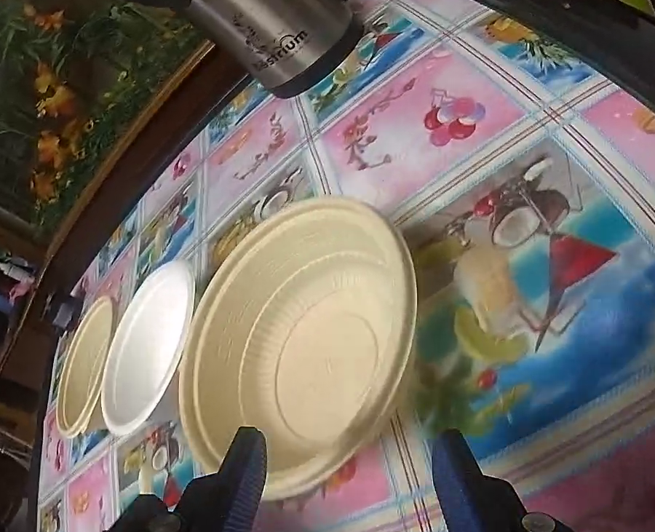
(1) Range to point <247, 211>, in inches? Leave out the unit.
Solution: 15.1
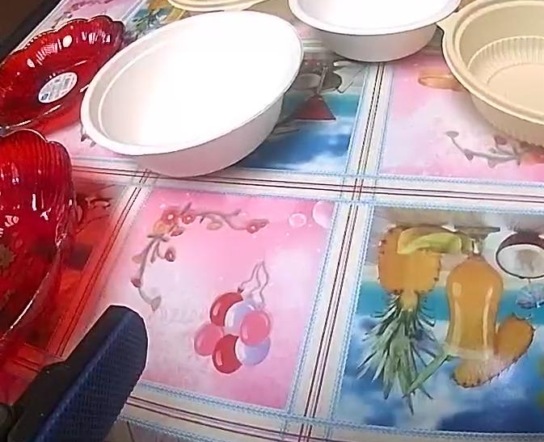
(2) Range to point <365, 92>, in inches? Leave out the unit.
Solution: 13.6
